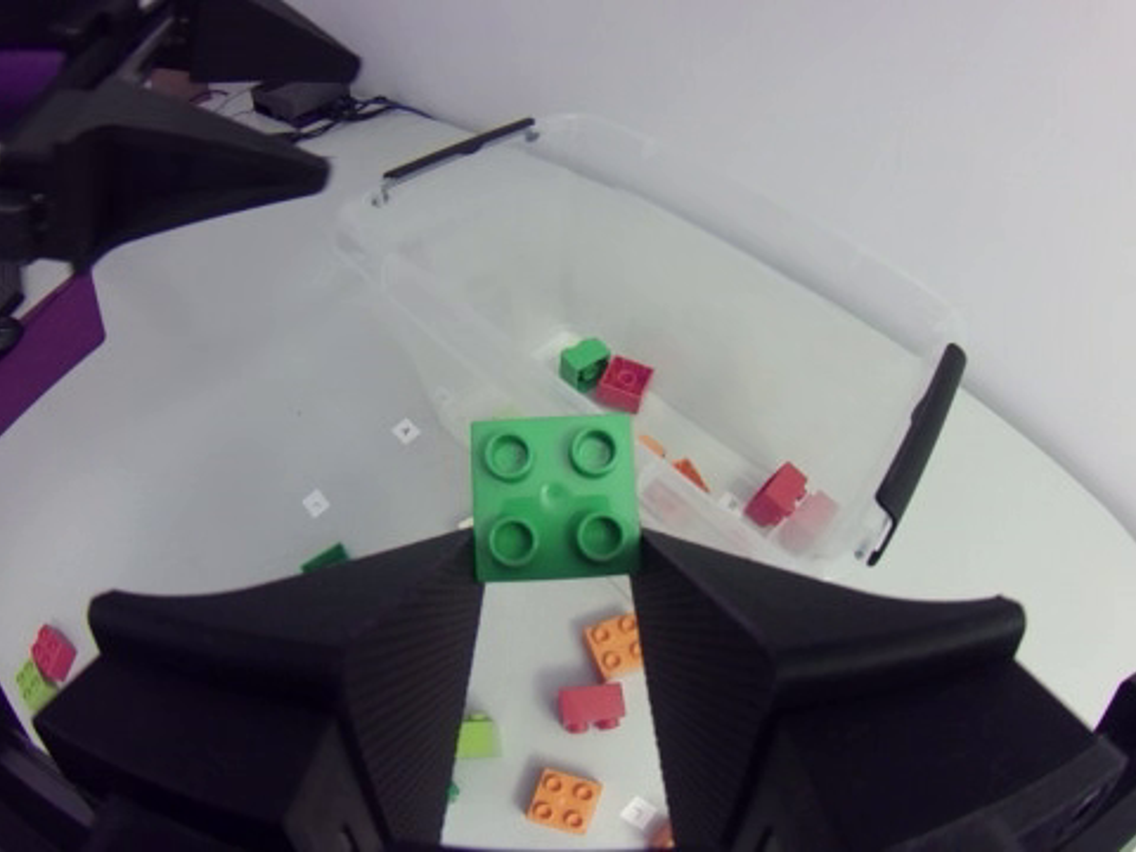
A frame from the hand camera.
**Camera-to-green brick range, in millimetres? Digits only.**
97

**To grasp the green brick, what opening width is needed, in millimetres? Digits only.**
30

